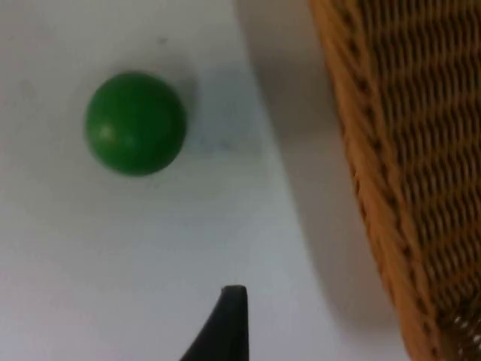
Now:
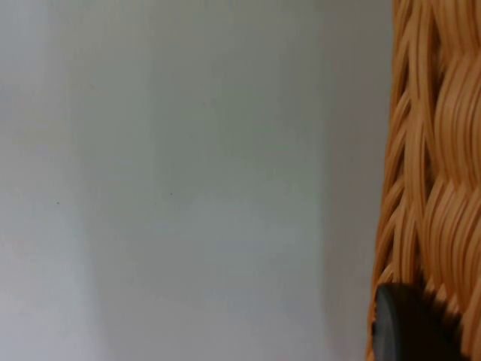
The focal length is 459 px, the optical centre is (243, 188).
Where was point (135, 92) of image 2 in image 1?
[88, 296]
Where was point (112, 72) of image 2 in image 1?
[66, 285]
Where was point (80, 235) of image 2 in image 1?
out of view
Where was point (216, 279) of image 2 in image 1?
out of view
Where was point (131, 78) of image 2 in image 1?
[83, 286]
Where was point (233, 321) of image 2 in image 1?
out of view
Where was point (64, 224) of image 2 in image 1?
out of view
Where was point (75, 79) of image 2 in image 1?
[35, 299]
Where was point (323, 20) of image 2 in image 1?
[255, 190]
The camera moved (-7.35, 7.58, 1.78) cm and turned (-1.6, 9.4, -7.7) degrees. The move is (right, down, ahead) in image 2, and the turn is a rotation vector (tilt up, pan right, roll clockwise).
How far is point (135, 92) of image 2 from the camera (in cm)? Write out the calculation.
Match in image 1: (88, 296)
Lens distortion: small
Corrected for the turn = (88, 296) rotated by (1.6, -9.4, 7.7) degrees = (-14, 262)
Parallax in y = 262 − 92 = 170 px
Pixels from centre = 262 − 188 = 74 px
Depth = (focal length × move down − pixels from centre × move ahead) / parallax = (459 × 7.58 − 74 × 1.78) / 170 = (3479.22 − 131.72) / 170 = 3347.5 / 170 = 19.7 cm
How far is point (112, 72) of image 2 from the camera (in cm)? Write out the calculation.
Match in image 1: (66, 285)
Lens distortion: small
Corrected for the turn = (66, 285) rotated by (1.6, -9.4, 7.7) degrees = (-38, 248)
Parallax in y = 248 − 72 = 176 px
Pixels from centre = 248 − 188 = 60 px
Depth = (focal length × move down − pixels from centre × move ahead) / parallax = (459 × 7.58 − 60 × 1.78) / 176 = (3479.22 − 106.8) / 176 = 3372.42 / 176 = 19.2 cm
